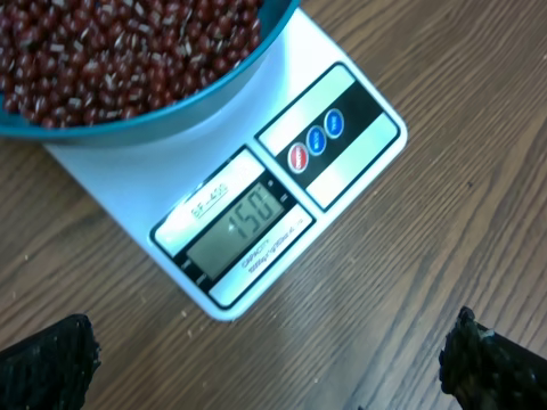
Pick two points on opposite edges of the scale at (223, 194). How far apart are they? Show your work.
Physical span ≈ 15.2 cm
Edge pixels: (134, 239), (335, 44)
Span in pixels = sqrt((335 - 134)^2 + (239 - 44)^2) = 280 px
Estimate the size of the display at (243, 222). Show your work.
Physical span ≈ 5.2 cm
Edge pixels: (199, 266), (272, 195)
Span in pixels = sqrt((272 - 199)^2 + (266 - 195)^2) = 102 px
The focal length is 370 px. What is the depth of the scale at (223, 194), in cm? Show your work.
Depth = focal length * physical span / span in pixels = 370 * 15.2 / 280 = 20.1 cm
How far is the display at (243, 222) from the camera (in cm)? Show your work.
Depth = focal length * physical span / span in pixels = 370 * 5.2 / 102 = 18.9 cm
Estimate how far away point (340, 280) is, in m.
0.210
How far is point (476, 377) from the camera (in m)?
0.086
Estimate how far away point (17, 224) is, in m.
0.195
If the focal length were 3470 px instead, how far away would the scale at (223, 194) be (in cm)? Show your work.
Depth = focal length * physical span / span in pixels = 3470 * 15.2 / 280 = 188.4 cm
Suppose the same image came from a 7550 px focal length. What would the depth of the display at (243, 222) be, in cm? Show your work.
Depth = focal length * physical span / span in pixels = 7550 * 5.2 / 102 = 384.9 cm
